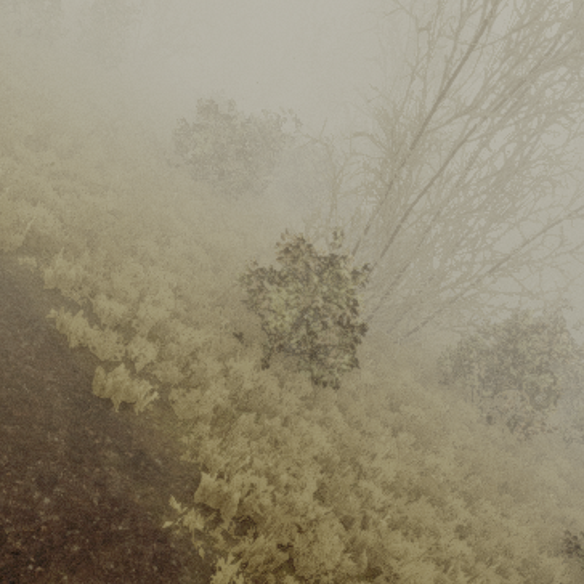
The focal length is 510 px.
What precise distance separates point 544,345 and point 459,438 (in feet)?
12.2

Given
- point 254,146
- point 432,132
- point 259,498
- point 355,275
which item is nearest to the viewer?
point 259,498

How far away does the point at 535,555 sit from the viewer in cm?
849

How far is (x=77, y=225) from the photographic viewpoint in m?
9.31

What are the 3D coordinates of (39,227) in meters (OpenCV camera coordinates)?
(-4.05, -1.00, 8.48)

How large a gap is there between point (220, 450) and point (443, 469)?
14.0 feet

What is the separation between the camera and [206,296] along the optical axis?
952 cm

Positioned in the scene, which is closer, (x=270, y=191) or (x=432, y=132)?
(x=432, y=132)

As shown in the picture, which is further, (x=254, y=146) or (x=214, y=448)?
(x=254, y=146)

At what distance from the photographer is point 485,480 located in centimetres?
992

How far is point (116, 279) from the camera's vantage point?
798 centimetres

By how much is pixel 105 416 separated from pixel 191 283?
4.09 m

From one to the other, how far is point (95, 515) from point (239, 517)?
1702 millimetres

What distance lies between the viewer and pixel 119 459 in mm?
5531

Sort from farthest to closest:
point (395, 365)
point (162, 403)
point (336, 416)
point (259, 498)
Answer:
point (395, 365) > point (336, 416) > point (162, 403) > point (259, 498)

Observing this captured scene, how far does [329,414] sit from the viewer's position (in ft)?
27.6

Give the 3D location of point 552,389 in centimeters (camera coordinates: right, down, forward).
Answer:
(736, 277, 1410)

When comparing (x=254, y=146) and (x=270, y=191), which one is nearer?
(x=254, y=146)

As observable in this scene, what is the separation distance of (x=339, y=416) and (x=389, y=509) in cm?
170

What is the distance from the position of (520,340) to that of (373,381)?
16.1 feet

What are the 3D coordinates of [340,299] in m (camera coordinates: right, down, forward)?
(0.82, 0.15, 8.47)

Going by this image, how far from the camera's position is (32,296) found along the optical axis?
24.0 feet

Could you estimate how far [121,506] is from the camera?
500cm
